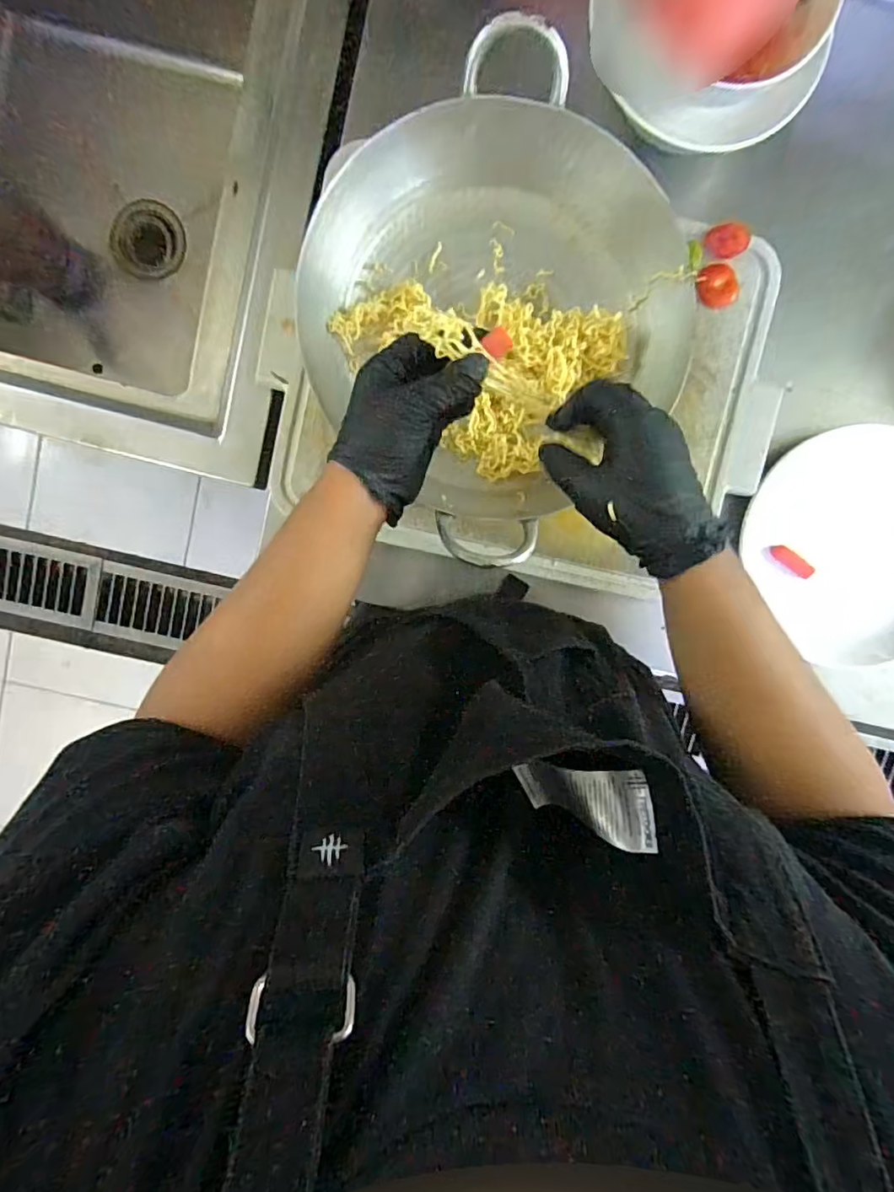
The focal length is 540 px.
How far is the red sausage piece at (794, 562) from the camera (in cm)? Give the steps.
Opposite edges: (769, 548), (812, 576)
Physical size ≈ 5.2 cm
Size in pixels = sqrt((812 - 769)^2 + (576 - 548)^2) = 51 px
Depth = focal length * physical size / size in pixels = 540 * 5.2 / 51 = 55.1 cm
